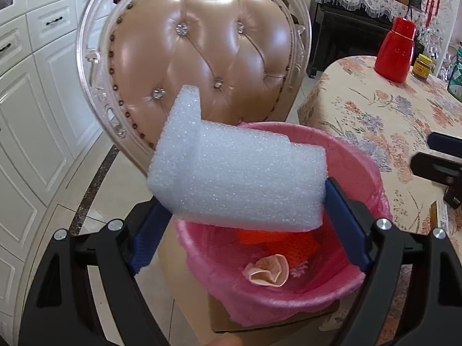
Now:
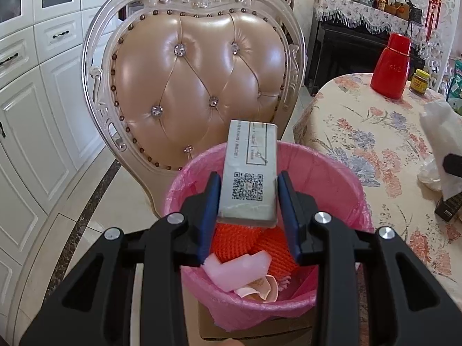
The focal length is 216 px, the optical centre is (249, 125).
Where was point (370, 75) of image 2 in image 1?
[373, 59]
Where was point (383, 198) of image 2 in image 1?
[396, 183]
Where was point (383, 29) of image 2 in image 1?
[383, 13]
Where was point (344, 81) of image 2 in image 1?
[348, 64]
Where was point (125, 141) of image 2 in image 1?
[124, 127]
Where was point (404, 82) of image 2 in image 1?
[408, 67]
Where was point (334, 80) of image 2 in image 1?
[338, 62]
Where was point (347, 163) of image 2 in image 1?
[359, 147]
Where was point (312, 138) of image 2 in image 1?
[322, 120]
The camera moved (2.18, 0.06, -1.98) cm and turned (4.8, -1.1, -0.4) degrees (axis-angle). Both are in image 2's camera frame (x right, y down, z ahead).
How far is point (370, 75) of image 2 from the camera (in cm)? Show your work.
Same point in image 1: (373, 59)
Lens distortion: too large to triangulate
Depth by eye ≈ 85.1 cm
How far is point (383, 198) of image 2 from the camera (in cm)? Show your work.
Same point in image 1: (396, 183)
Lens distortion: too large to triangulate
Depth by eye ≈ 28.4 cm
